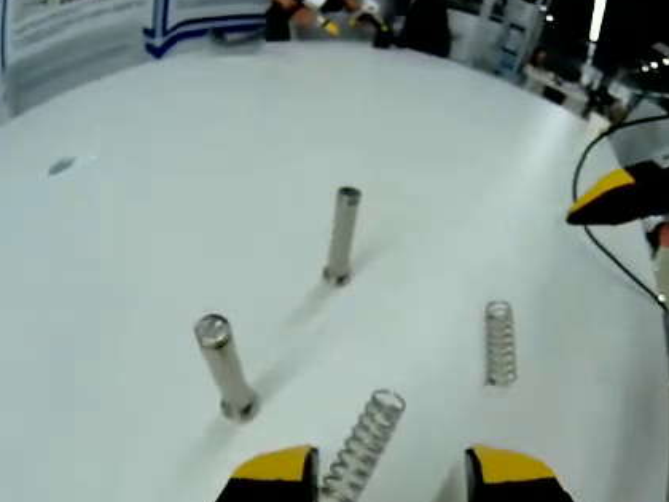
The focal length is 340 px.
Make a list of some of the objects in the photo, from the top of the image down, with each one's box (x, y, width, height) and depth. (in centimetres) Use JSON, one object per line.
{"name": "white storage bin", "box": [448, 10, 52, 52], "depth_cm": 171.2}
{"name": "metal bolt", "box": [323, 186, 39, 99], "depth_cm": 18.7}
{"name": "metal spring", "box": [484, 301, 34, 85], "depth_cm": 17.7}
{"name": "metal bolt", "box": [194, 314, 64, 107], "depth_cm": 9.0}

